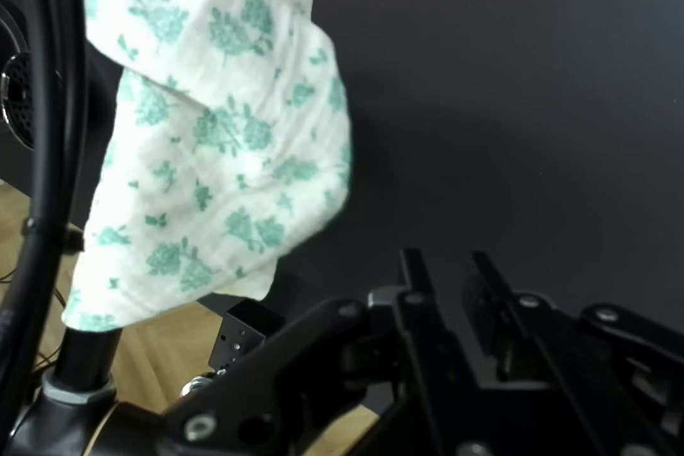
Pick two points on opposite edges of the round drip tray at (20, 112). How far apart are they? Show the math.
Physical span ≈ 7.8 cm
Edges: (13, 55), (17, 139)
Span in pixels = √((17 − 13)² + (139 − 55)²) = 84 px
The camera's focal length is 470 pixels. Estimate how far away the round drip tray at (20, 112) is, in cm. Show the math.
Depth = focal length × physical span / span in pixels = 470 × 7.8 / 84 = 43.6 cm
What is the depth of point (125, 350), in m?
1.66
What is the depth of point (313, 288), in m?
0.42
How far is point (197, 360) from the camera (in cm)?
155.1
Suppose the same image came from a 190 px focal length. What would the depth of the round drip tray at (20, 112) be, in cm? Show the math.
Depth = focal length × physical span / span in pixels = 190 × 7.8 / 84 = 17.6 cm
